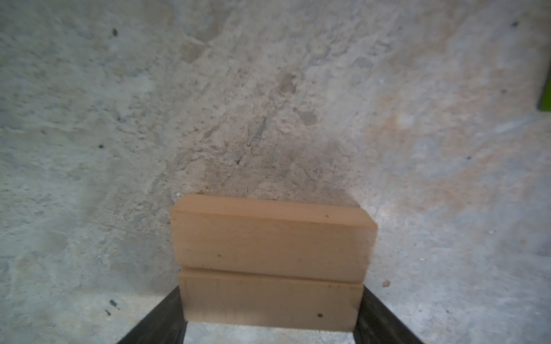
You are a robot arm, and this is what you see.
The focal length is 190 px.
> Do we move right or left to line up with the plain tan wooden bar at (226, 297)?
left
> What distance is the plain tan wooden bar at (226, 297) from the camera at in cm? Roughly is fine. Leave out the unit.
8
